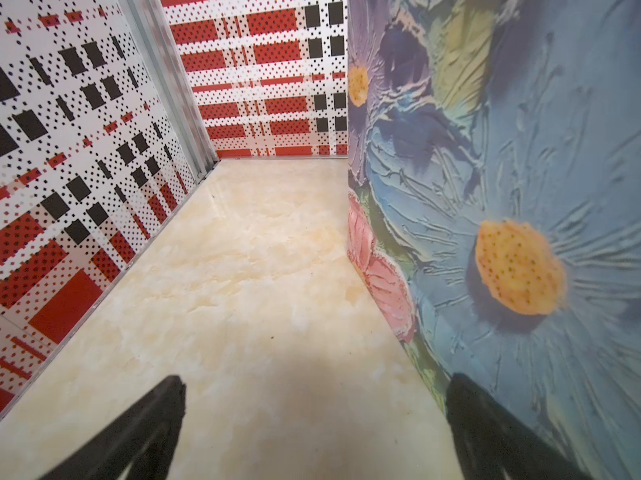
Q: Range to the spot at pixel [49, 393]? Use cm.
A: 20.6 cm.
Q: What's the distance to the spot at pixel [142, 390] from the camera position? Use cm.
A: 20.1 cm.
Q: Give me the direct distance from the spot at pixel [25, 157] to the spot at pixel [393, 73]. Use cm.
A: 34.0 cm.
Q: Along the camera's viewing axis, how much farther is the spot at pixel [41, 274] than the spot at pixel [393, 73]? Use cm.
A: 13.3 cm.
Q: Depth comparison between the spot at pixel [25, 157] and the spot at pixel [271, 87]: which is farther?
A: The spot at pixel [271, 87].
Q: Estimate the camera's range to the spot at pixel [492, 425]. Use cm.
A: 7.2 cm.
